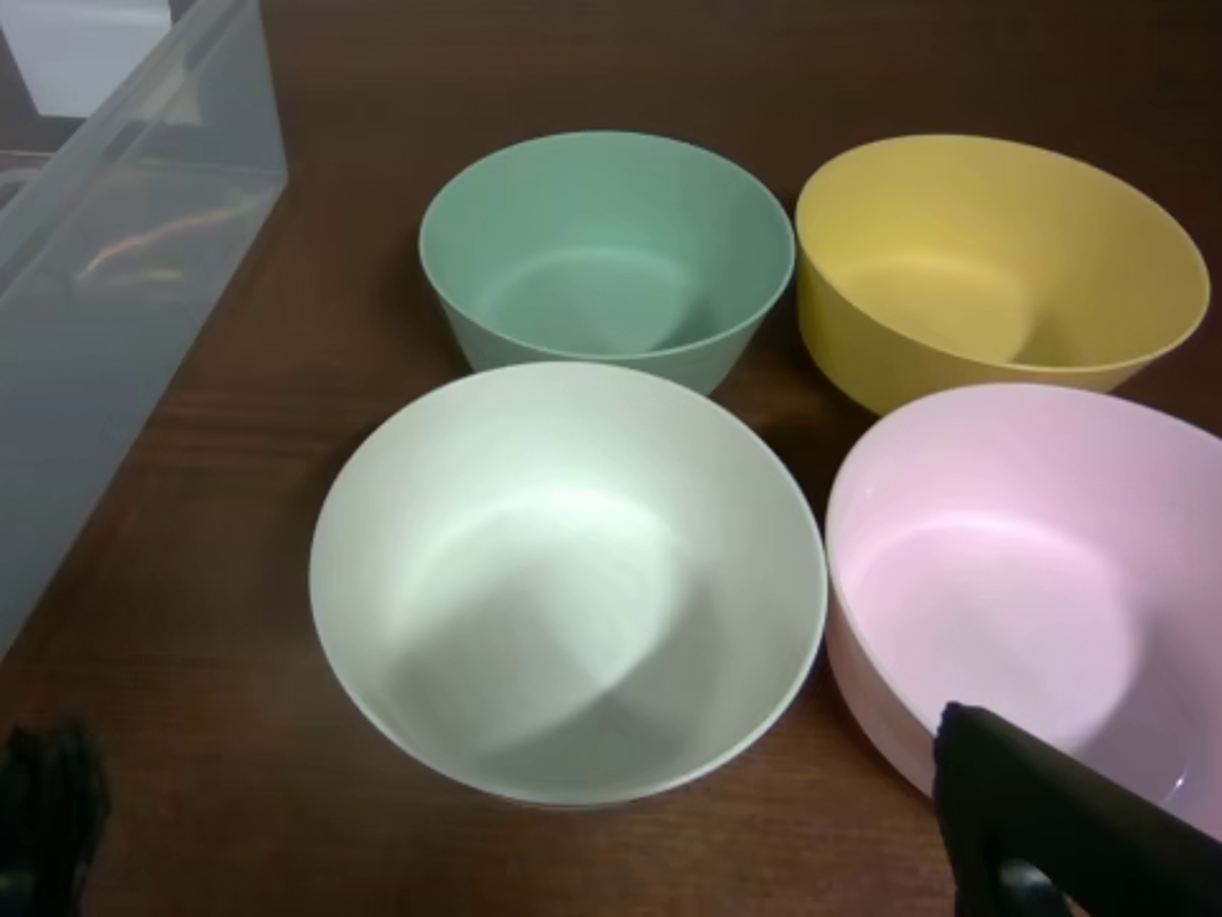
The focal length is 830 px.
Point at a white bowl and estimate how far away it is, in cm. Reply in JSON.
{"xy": [571, 584], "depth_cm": 24.0}
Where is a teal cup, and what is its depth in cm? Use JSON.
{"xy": [604, 240], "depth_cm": 33.0}
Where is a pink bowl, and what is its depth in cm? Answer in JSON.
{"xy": [1075, 551], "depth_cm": 23.3}
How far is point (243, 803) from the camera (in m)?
0.206
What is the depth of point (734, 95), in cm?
41.8
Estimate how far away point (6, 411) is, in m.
0.213
